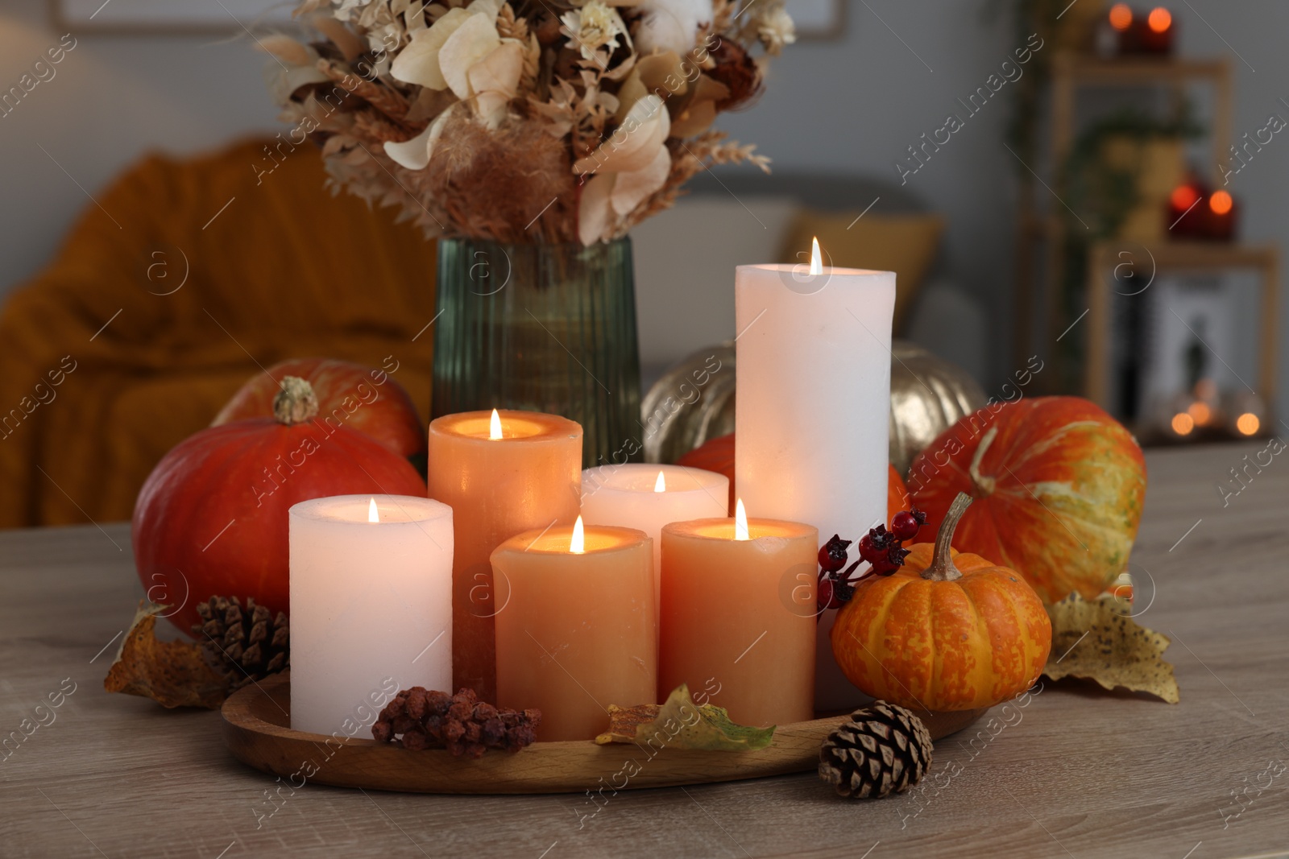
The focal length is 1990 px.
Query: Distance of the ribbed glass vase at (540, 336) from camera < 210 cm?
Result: yes
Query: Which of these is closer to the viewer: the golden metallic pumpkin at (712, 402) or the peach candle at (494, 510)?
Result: peach candle
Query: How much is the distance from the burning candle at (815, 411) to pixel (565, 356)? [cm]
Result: 20.0
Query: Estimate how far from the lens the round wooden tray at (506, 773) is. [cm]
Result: 79.9
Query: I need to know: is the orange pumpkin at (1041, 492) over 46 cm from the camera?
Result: yes
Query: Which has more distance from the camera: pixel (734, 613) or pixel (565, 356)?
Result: pixel (565, 356)
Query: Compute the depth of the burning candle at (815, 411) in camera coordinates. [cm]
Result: 87.4
